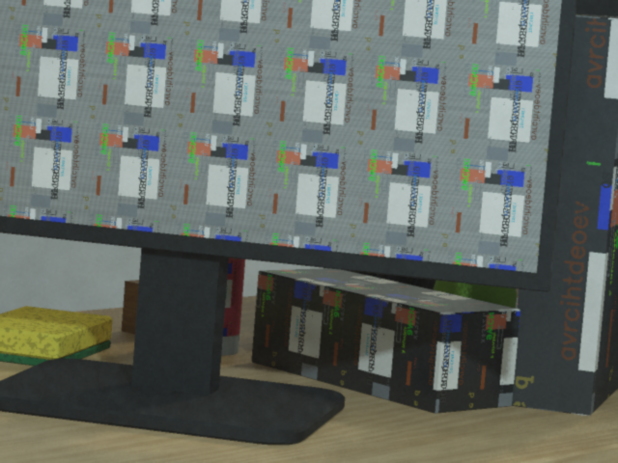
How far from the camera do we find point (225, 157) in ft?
4.926

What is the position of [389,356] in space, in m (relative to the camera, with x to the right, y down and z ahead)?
(0.057, 0.089, 1.615)

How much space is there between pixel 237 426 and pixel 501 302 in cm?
53.6

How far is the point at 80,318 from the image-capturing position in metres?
1.717

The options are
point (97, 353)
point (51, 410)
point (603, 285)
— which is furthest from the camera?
point (97, 353)

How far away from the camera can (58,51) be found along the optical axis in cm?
152.1

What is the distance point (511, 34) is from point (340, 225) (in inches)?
6.61

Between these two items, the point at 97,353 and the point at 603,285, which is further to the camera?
the point at 97,353

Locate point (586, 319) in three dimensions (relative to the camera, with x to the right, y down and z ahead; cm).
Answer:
(19.8, 6.3, 161.4)

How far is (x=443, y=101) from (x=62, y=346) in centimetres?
36.1

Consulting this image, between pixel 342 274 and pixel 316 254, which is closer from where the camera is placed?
pixel 316 254

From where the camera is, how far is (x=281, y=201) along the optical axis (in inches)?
58.88

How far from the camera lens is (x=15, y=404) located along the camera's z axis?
1.464 metres

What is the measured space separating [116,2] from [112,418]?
0.278 m

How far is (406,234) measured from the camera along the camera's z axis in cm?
147.9

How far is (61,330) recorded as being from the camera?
5.435 ft

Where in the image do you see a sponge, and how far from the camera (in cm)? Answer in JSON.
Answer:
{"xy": [51, 335], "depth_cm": 163.6}

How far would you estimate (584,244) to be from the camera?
1.609 m
